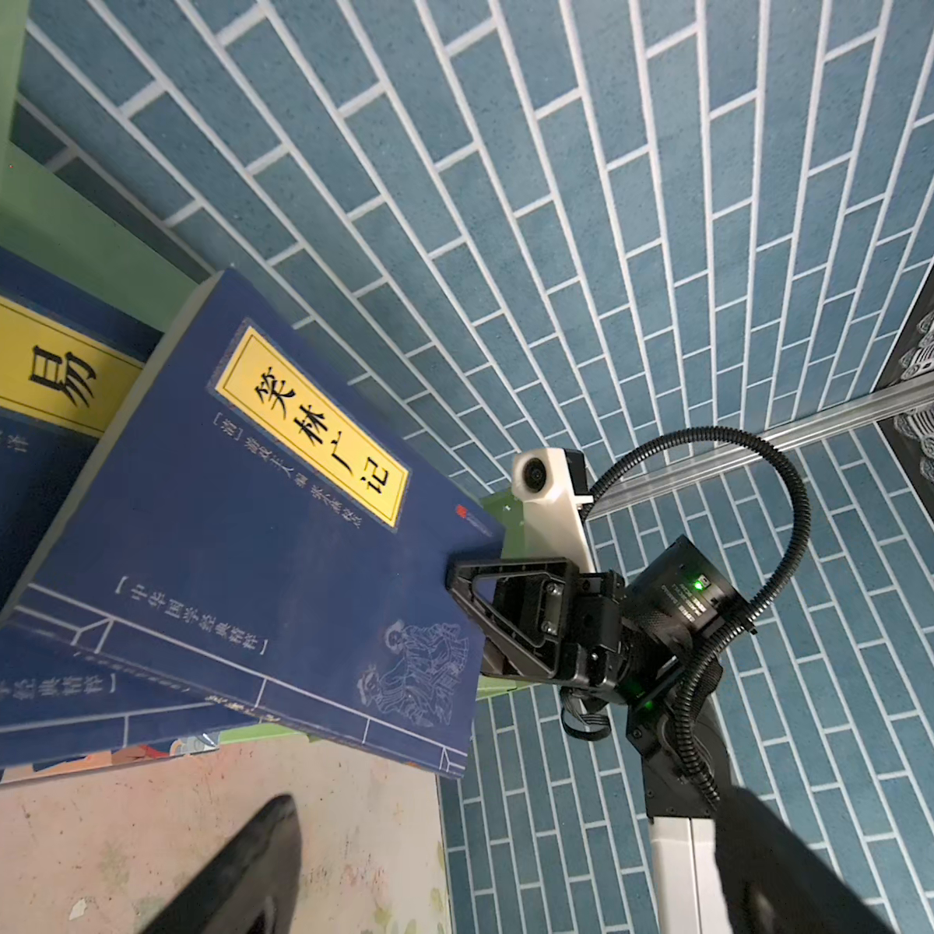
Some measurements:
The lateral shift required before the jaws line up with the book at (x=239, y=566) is 8.8 cm to the left.
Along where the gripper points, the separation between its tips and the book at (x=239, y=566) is 8.9 cm.
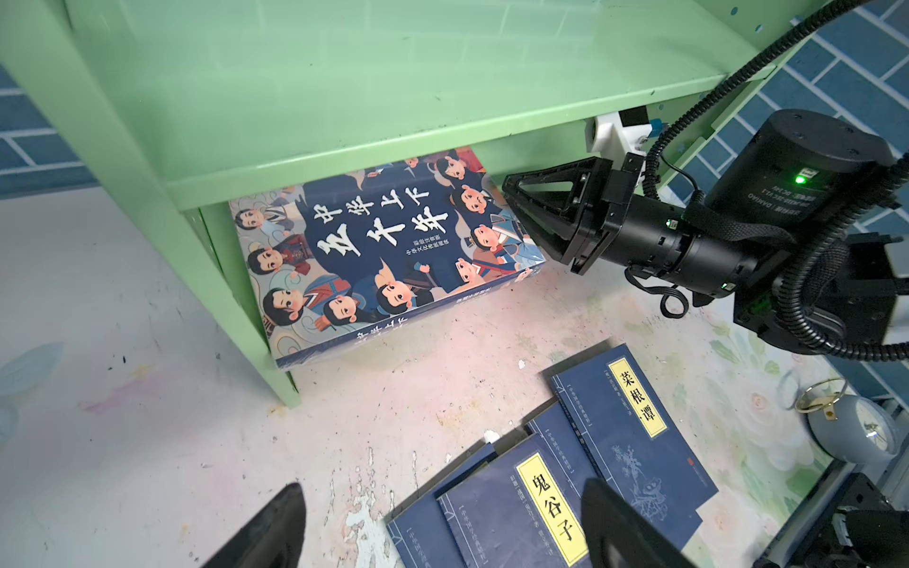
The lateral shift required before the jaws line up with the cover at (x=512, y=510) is 7.4 cm to the right.
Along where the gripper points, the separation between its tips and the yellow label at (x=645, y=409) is 24.3 cm.
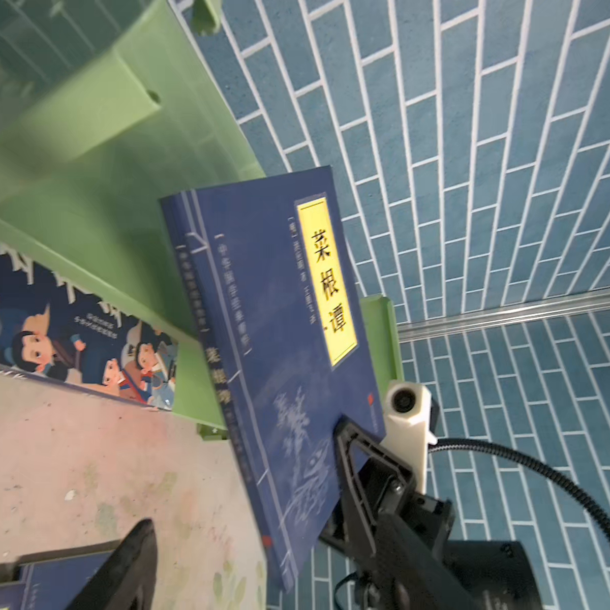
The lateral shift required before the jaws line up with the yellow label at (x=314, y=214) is 3.2 cm to the right.
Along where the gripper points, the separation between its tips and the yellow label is 14.9 cm.
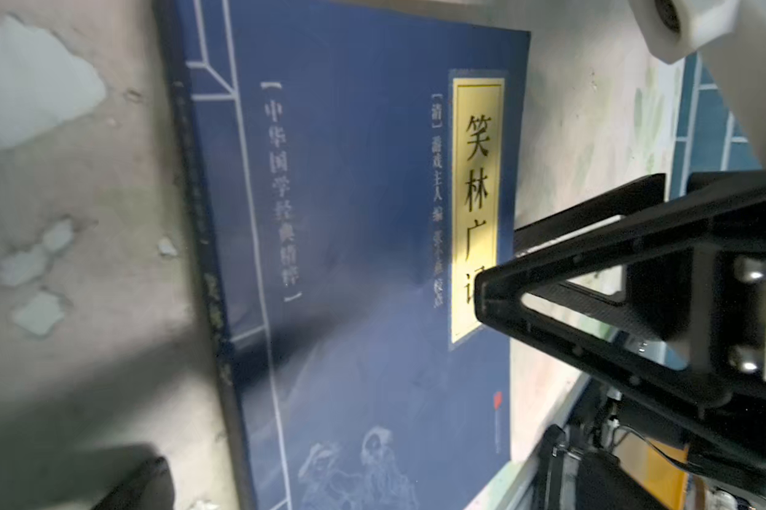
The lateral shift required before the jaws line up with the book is 0.6 cm to the left.
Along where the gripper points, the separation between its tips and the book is 4.7 cm.
